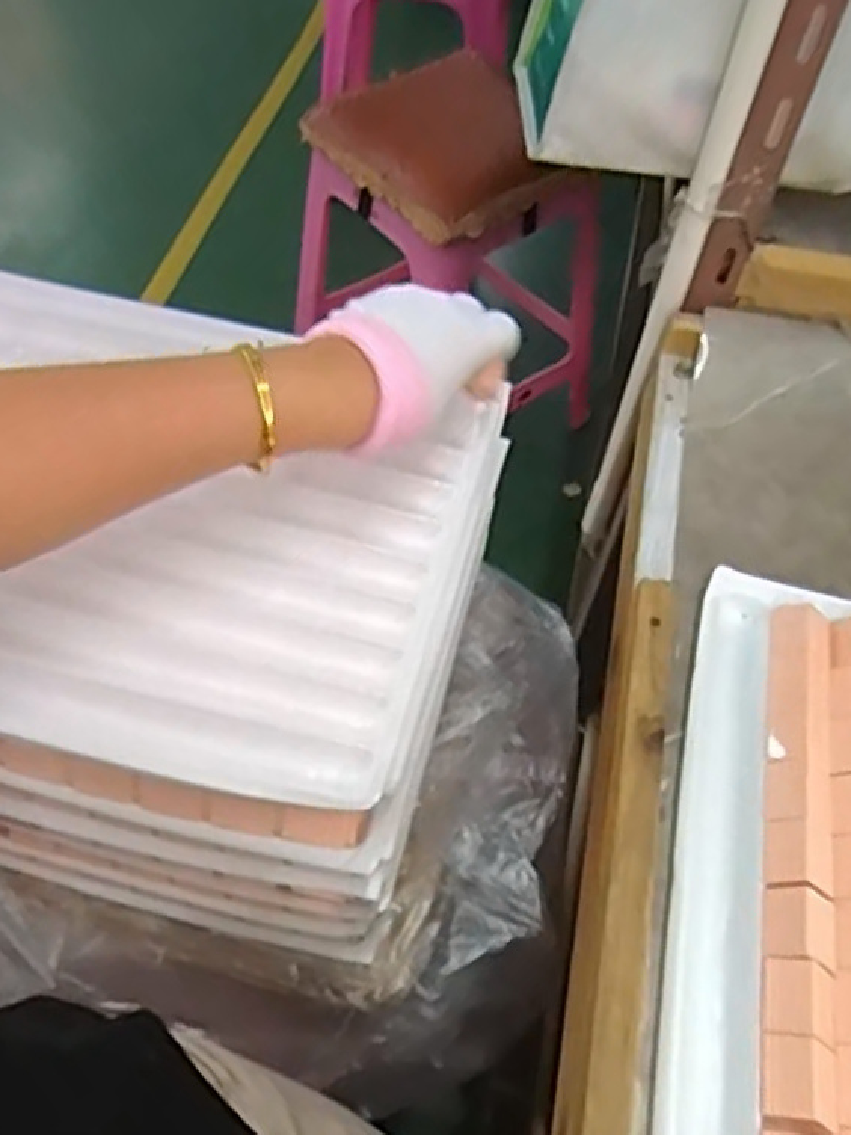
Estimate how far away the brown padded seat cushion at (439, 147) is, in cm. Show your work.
Opposite edges: (385, 79), (496, 227)
Real span ≈ 22.6 cm
Span in pixels = √((496 − 385)² + (227 − 79)²) = 185 px
Focal length ≈ 940 px
Depth = focal length × real span ÷ span in pixels = 940 × 22.6 ÷ 185 = 114.8 cm
